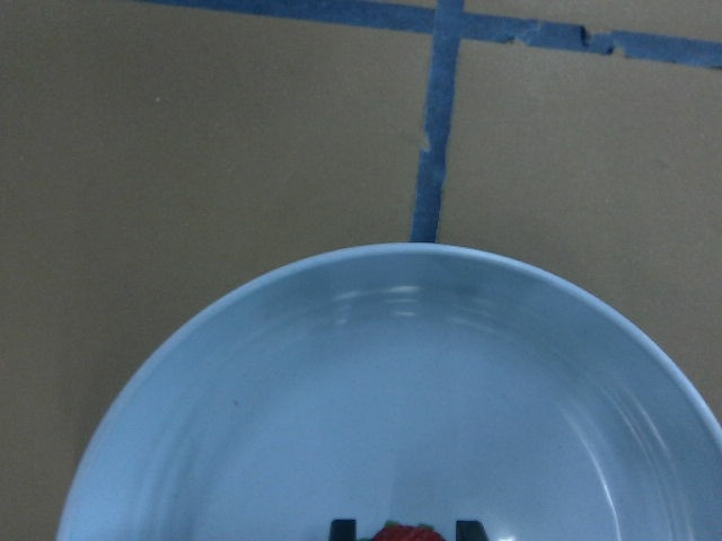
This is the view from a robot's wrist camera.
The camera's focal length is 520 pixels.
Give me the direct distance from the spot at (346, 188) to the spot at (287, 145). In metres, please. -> 0.025
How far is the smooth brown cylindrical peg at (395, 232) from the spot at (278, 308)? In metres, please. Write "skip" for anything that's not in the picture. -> skip
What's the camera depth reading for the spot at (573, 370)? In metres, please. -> 0.167
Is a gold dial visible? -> no
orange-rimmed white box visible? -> no
